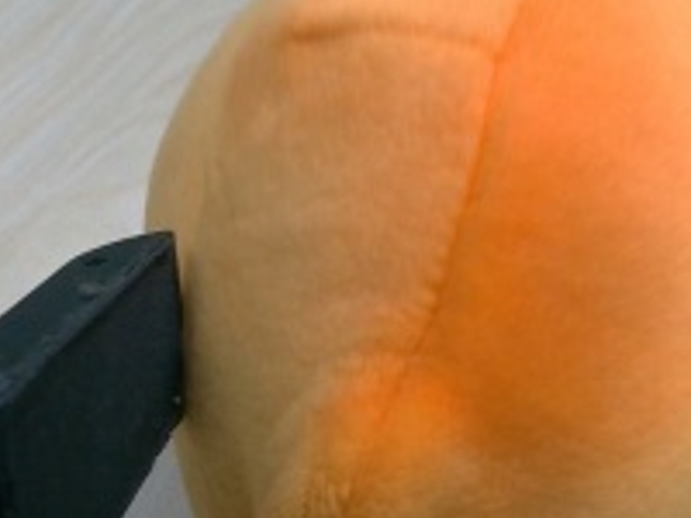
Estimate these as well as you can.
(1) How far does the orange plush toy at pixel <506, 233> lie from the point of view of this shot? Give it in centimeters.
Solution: The camera is 6.8 centimeters from the orange plush toy at pixel <506, 233>.
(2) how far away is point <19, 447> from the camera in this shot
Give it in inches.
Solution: Approximately 2.5 inches.
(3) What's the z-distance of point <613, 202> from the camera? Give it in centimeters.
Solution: Close to 6.5 centimeters.
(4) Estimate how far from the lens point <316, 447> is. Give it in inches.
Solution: 2.9 inches.
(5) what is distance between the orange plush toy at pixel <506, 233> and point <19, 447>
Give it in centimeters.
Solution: Looks like 4.4 centimeters.
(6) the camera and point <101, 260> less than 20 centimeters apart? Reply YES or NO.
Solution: YES
